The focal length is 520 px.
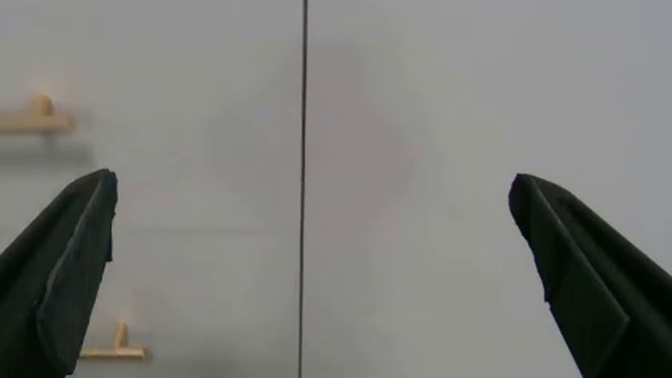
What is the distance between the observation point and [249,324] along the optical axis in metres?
0.503

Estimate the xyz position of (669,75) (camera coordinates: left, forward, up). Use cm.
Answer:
(-21.8, 37.1, 7.5)

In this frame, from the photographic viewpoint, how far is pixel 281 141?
36.1 cm

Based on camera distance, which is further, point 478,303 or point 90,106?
point 478,303

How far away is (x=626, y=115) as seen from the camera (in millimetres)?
390

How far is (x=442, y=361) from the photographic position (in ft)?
1.936

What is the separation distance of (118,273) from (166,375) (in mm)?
167

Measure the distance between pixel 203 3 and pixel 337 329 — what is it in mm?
354

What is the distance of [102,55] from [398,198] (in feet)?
0.777

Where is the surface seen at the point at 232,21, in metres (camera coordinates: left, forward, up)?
(0.060, 0.297, 0.096)

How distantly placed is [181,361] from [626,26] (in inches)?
18.54

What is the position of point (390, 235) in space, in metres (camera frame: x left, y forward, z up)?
(-0.044, 0.446, -0.039)

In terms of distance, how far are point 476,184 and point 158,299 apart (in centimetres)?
28.8

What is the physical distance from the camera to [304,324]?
20.41 inches

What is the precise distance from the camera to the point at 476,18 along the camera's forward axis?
1.047 ft

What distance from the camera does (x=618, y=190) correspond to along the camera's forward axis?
44.5 cm

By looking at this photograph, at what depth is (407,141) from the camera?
0.378 m

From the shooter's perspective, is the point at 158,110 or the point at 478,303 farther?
the point at 478,303

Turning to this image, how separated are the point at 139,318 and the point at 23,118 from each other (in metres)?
0.234

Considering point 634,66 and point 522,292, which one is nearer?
point 634,66

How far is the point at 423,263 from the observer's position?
479mm
